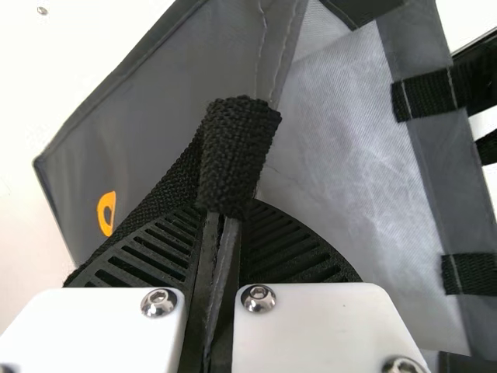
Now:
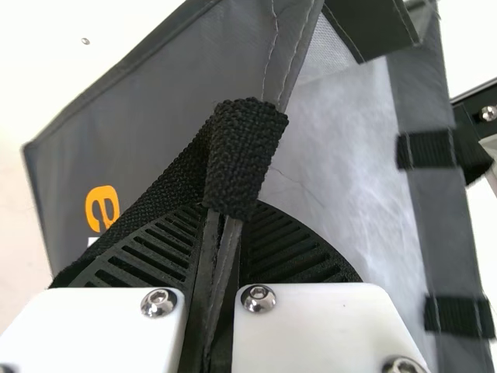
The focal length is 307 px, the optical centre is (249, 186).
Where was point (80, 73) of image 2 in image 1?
[38, 49]
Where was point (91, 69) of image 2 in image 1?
[52, 44]
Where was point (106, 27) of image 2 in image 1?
out of view
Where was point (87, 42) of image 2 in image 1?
[46, 12]
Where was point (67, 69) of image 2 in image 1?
[21, 44]
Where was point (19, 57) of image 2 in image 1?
out of view
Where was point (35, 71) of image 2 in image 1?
out of view
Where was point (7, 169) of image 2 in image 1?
out of view
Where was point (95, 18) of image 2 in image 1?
out of view
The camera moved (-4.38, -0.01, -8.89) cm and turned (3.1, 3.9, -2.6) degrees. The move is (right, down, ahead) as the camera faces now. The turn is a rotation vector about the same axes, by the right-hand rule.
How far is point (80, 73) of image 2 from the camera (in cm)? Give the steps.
In image 1: (38, 49)
Lens distortion: small
Without the rotation = (38, 49) rotated by (-3.1, -3.9, 2.6) degrees = (18, 52)
Shift in x = 18 - 80 = -62 px
Pixels from centre = 18 - 249 = -231 px
Depth = (focal length * move right - pixels from centre * move ahead) / shift = (307 * (-4.38) - (-231) * (-8.89)) / (-62) = (-1344.66 - 2053.59) / (-62) = -3398.25 / (-62) = 54.8 cm
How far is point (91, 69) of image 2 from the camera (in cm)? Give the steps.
In image 1: (52, 44)
Lens distortion: small
Without the rotation = (52, 44) rotated by (-3.1, -3.9, 2.6) degrees = (33, 48)
Shift in x = 33 - 91 = -58 px
Pixels from centre = 33 - 249 = -216 px
Depth = (focal length * move right - pixels from centre * move ahead) / shift = (307 * (-4.38) - (-216) * (-8.89)) / (-58) = (-1344.66 - 1920.24) / (-58) = -3264.9 / (-58) = 56.3 cm
